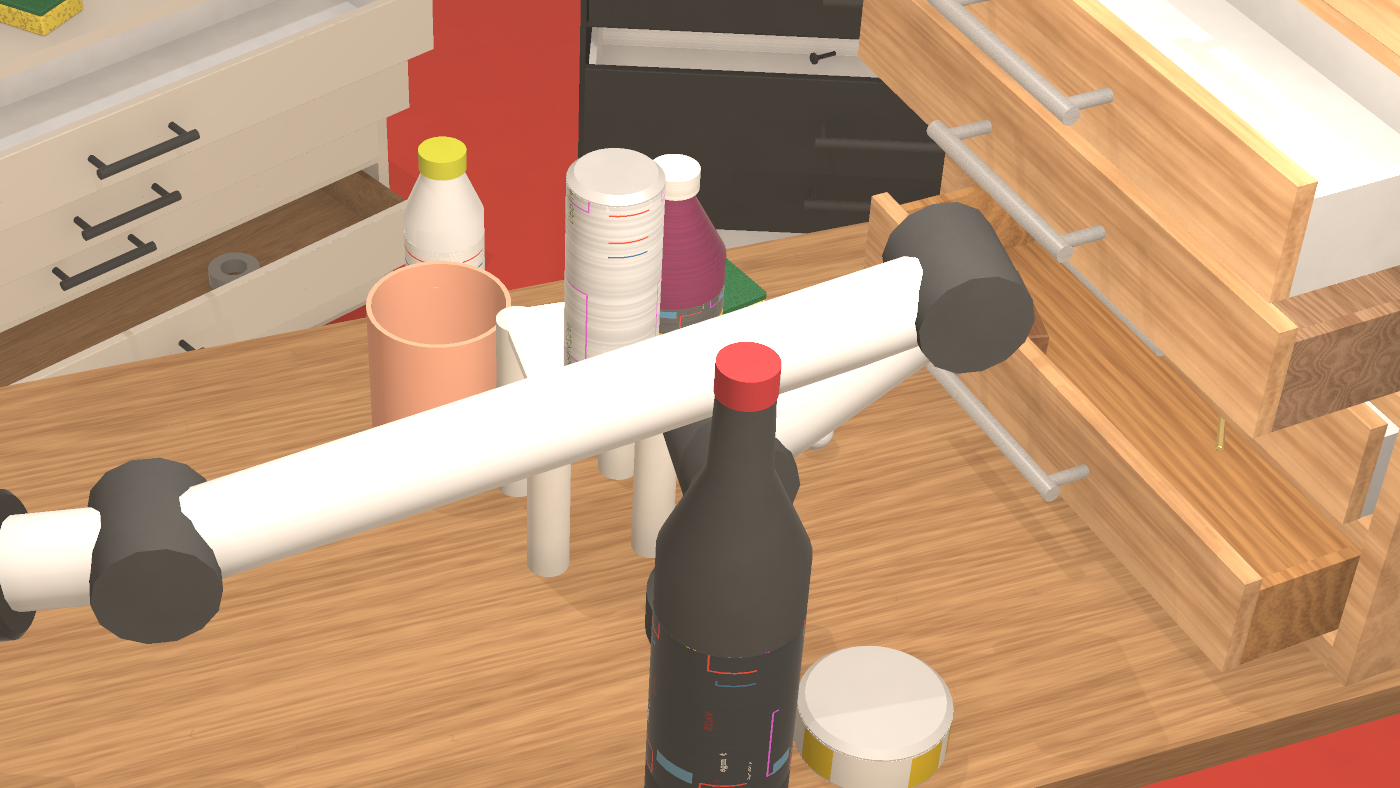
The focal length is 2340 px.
- the surface at (x=1117, y=380) vs the can located at (x=612, y=252) nearer: the can located at (x=612, y=252)
- the bottle located at (x=730, y=600) vs the surface at (x=739, y=138) nearer: the bottle located at (x=730, y=600)
- the surface at (x=1050, y=396) vs the surface at (x=976, y=358) nearer: the surface at (x=976, y=358)
